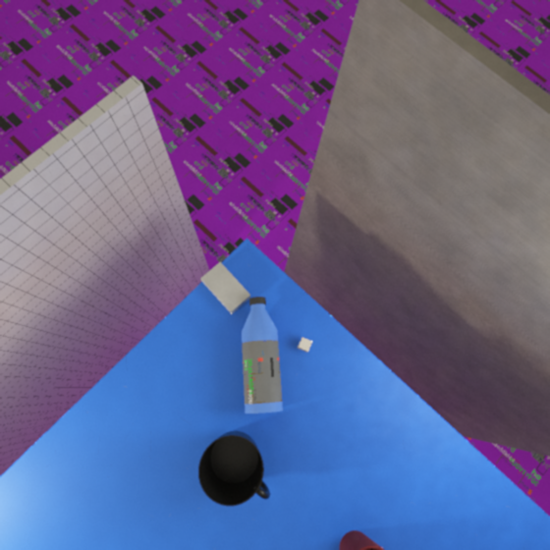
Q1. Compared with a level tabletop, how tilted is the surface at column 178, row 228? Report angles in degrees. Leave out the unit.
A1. 90

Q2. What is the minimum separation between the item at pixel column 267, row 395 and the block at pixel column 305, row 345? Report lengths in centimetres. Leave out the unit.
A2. 4

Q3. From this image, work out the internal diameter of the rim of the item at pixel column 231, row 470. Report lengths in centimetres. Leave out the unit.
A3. 9

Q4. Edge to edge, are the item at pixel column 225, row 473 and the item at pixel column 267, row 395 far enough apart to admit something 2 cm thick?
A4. yes

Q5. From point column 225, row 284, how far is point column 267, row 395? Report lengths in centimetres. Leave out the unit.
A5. 22

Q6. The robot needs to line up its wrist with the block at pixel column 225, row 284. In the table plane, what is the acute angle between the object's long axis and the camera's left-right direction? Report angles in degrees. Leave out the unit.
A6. 47

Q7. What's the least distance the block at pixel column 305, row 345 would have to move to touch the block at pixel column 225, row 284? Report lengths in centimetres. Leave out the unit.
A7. 12

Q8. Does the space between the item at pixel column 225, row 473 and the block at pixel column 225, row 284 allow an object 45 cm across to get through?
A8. no

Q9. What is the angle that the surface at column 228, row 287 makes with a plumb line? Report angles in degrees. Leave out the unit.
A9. 90

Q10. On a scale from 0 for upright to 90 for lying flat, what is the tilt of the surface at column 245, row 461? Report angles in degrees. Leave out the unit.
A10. 90

